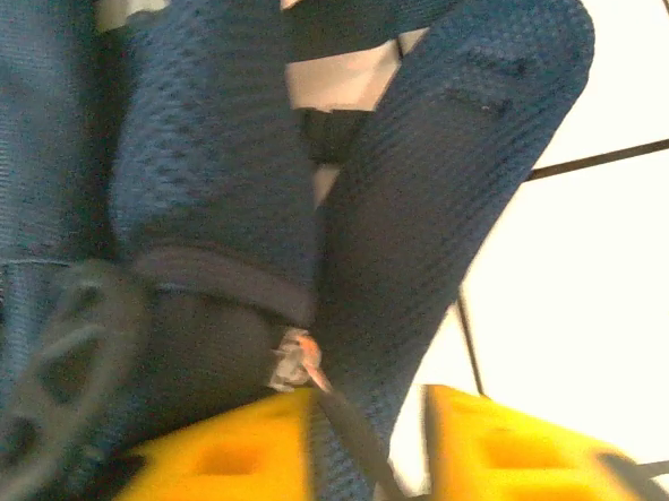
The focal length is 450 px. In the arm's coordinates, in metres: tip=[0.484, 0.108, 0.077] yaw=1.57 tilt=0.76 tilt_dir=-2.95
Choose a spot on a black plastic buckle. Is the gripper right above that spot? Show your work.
Black plastic buckle: at (86, 360)
Spot straight below the gripper: (399, 398)
Offset right in the picture ≈ -0.030 m
Offset up in the picture ≈ 0.010 m
Picture right, in the arm's axes = (cos(yaw), sin(yaw)) = (cos(1.57), sin(1.57)) = (0.001, 1.000)
Picture up, in the arm's axes = (-sin(yaw), cos(yaw)) = (-1.000, 0.001)
Move = offset right * picture right + offset up * picture up = -0.030 * (0.001, 1.000) + 0.010 * (-1.000, 0.001) = (-0.010, -0.030) m
Target = tip + move = (0.484, 0.108) + (-0.010, -0.030) = (0.474, 0.078) m
Length of the move = sqrt((-0.010)^2 + (-0.030)^2) = 0.032 m
Lined up (within 0.02 m)? 0.032 >= 0.02, so no
